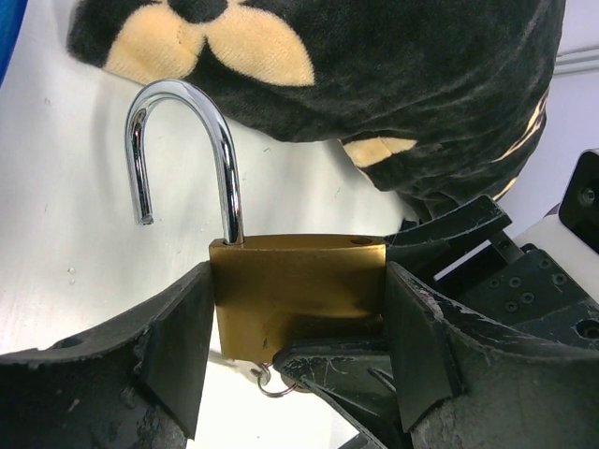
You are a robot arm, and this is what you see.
[INFO] nearest pick (point <438, 15>, point <250, 195>): Point <438, 15>.
[INFO] depth at point <264, 257>: 13 centimetres.
[INFO] lens-to-point <326, 159> distance: 40 centimetres.
